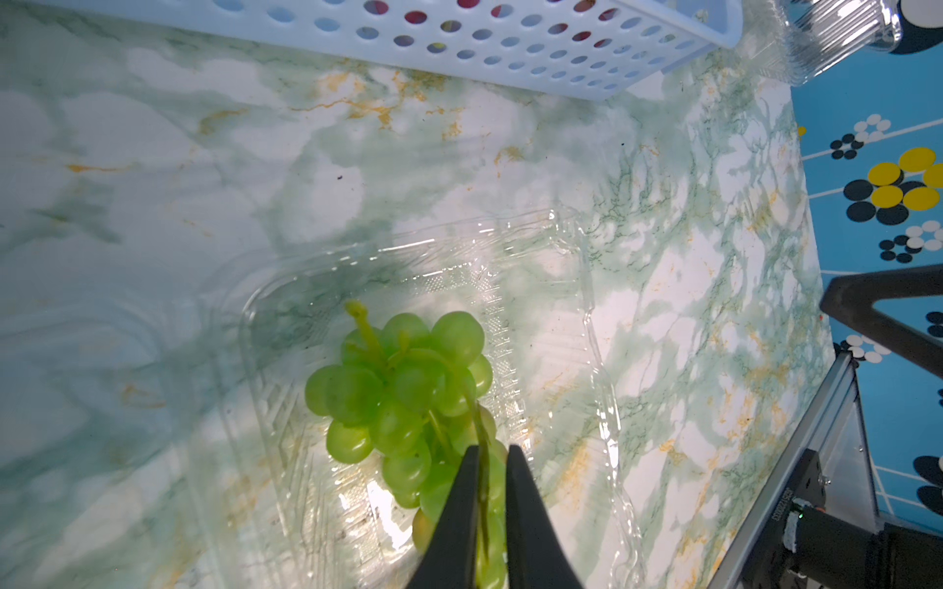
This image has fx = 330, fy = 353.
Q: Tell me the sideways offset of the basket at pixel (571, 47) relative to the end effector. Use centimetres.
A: right by 4.1 centimetres
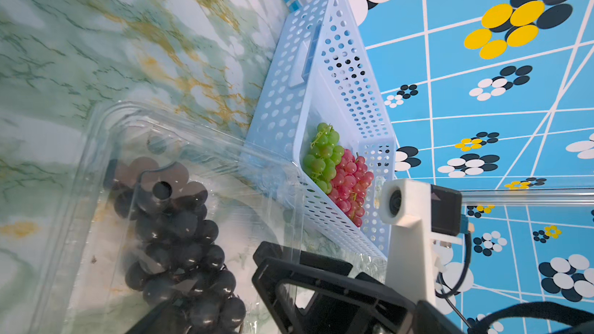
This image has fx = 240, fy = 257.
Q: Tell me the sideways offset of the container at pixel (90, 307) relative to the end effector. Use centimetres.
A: left by 12.3 centimetres
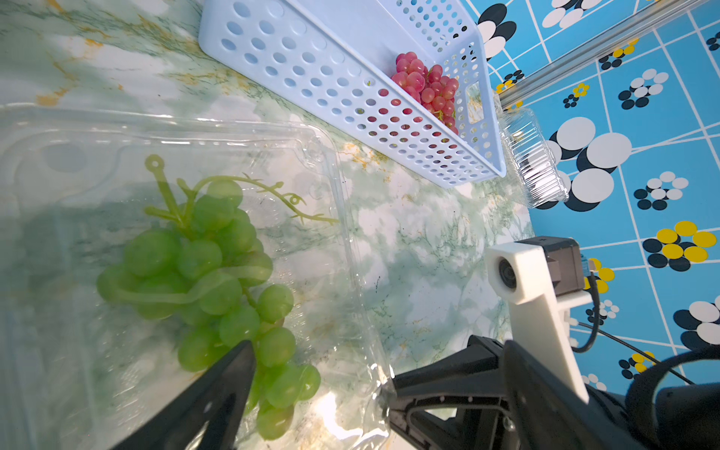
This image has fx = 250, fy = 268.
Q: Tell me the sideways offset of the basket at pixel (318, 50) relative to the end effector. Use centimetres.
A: left by 3.6 centimetres
